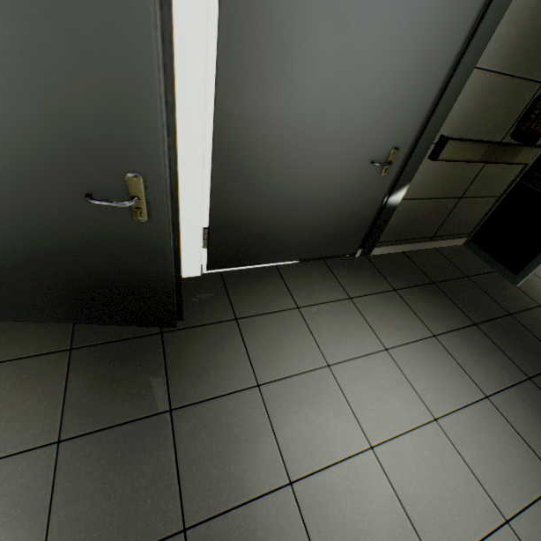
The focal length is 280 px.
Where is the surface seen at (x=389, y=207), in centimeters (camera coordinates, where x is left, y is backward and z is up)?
(-106, -249, 56)

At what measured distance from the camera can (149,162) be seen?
1092mm

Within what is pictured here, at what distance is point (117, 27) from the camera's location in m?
0.82

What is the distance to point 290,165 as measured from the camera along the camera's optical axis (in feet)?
6.11

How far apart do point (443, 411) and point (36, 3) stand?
8.56 feet

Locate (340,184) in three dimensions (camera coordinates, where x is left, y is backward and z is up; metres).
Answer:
(-0.53, -2.13, 0.65)

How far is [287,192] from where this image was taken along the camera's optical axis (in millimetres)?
2006

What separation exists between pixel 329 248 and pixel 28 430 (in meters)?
2.33

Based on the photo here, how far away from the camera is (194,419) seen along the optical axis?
1.51 metres

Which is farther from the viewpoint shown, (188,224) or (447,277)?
(447,277)

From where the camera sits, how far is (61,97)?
923 mm

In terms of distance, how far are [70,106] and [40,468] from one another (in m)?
1.50

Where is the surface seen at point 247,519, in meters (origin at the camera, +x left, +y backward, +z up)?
(0.10, -1.26, -1.10)

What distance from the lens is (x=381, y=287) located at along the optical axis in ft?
8.45

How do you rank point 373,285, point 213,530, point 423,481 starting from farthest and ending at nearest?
point 373,285, point 423,481, point 213,530

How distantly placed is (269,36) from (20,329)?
6.94ft

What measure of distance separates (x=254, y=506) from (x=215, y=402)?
50 cm

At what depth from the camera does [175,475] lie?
52.1 inches

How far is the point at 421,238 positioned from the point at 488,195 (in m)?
0.78

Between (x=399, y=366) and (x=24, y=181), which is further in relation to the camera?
(x=399, y=366)

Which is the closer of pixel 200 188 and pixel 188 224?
pixel 200 188

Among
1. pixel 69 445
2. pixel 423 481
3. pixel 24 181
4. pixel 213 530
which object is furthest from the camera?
pixel 423 481

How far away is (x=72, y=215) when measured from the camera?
1.22 metres
